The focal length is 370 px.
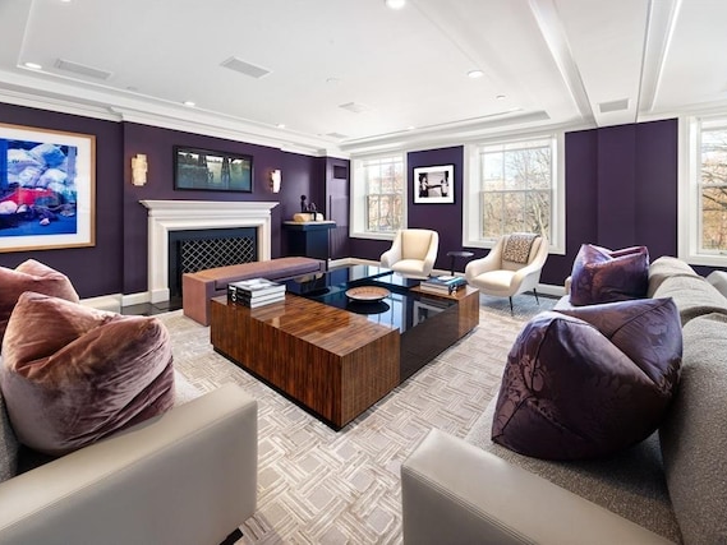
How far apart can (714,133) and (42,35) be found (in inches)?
258

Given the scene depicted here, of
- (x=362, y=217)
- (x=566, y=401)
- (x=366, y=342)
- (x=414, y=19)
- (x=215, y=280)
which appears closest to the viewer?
(x=566, y=401)

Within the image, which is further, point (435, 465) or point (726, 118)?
point (726, 118)

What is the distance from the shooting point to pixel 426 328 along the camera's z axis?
2.66m

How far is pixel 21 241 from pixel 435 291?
4424mm

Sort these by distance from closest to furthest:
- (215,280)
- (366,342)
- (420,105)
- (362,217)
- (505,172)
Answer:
1. (366,342)
2. (215,280)
3. (420,105)
4. (505,172)
5. (362,217)

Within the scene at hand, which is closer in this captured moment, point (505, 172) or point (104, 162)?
point (104, 162)

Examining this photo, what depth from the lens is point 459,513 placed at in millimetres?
821

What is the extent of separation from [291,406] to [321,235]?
4834 millimetres

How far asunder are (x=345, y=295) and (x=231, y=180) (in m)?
3.55

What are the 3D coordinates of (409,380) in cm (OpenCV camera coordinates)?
(33, 76, 257)

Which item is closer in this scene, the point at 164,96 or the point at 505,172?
the point at 164,96

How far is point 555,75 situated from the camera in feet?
10.5

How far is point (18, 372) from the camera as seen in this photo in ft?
2.99

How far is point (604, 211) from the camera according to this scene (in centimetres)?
460

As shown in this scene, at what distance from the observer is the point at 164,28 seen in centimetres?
274

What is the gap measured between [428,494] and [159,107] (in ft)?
17.2

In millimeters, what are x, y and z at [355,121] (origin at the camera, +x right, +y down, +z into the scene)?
(-102, -2177, 5308)

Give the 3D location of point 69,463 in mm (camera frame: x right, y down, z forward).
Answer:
(-723, 473, 935)

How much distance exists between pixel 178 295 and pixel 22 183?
199 centimetres

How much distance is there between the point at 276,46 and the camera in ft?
9.74

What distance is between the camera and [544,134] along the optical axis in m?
5.08

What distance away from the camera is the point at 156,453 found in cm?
100
